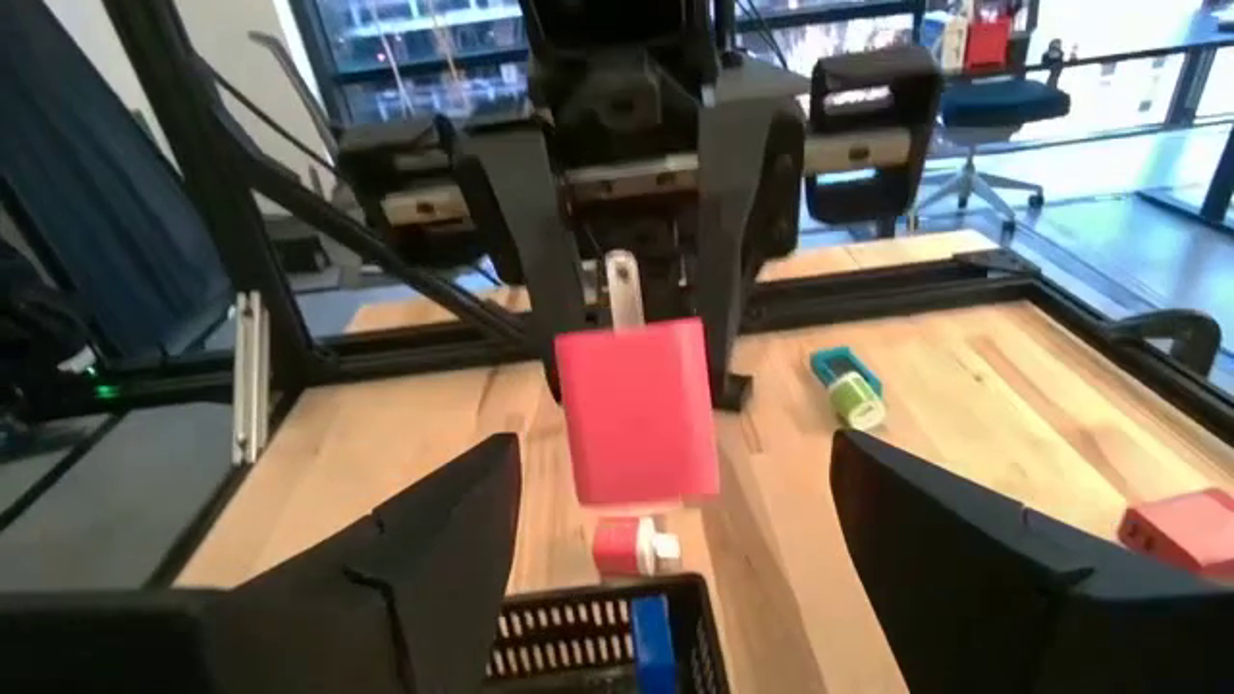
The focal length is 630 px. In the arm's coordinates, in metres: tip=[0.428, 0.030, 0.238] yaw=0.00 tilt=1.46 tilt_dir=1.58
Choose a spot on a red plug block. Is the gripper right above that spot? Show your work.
Red plug block: at (1177, 529)
Going straight down, the gripper lands: below the image
Offset right in the image ≈ 0.258 m
Offset up in the image ≈ 0.164 m
Image right, in the arm's axes = (cos(yaw), sin(yaw)) = (cos(0.00), sin(0.00)) = (1.000, 0.000)
Image up, in the arm's axes = (-sin(yaw), cos(yaw)) = (0.000, 1.000)
Move = offset right × image right + offset up × image up = 0.258 × (1.000, 0.000) + 0.164 × (0.000, 1.000) = (0.258, 0.164) m
Goal = tip + move = (0.428, 0.030) + (0.258, 0.164) = (0.686, 0.194) m
Length of the move = √(0.258² + 0.164²) = 0.306 m
Lined up (within 0.02 m)? 0.306 ≥ 0.02, so no
